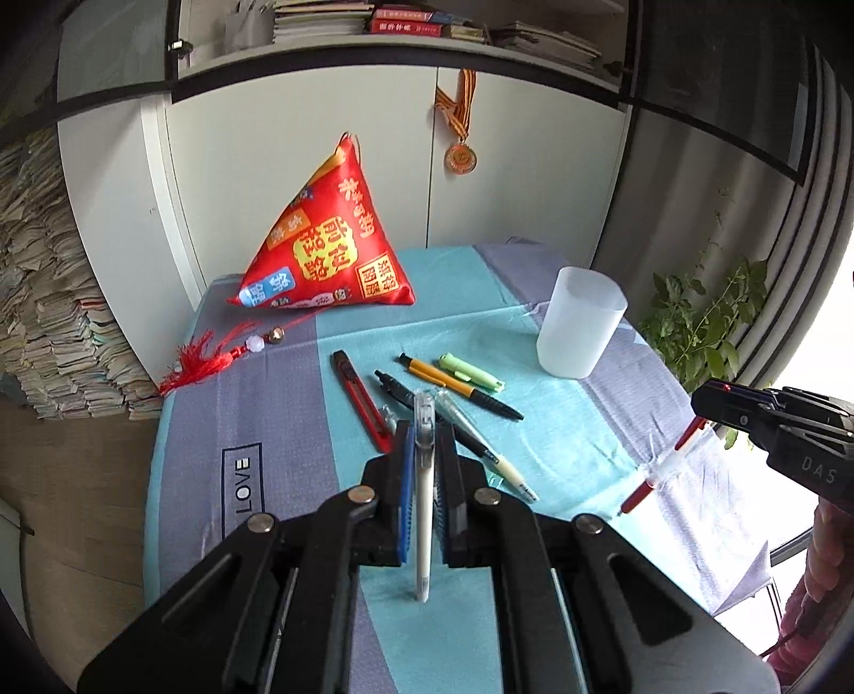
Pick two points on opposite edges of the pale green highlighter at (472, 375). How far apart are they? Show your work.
Physical span ≈ 6.7 cm
Endpoints: (439, 358), (501, 390)
Span in the image = √((501 - 439)² + (390 - 358)²) = 70 px
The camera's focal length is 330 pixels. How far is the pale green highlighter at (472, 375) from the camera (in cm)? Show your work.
Depth = focal length × physical span / span in the image = 330 × 6.7 / 70 = 31.6 cm
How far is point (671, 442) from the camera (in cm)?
25.8
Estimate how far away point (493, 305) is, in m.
0.400
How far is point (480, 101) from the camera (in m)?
0.506
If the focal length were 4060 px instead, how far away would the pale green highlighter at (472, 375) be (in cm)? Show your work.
Depth = focal length × physical span / span in the image = 4060 × 6.7 / 70 = 388.6 cm
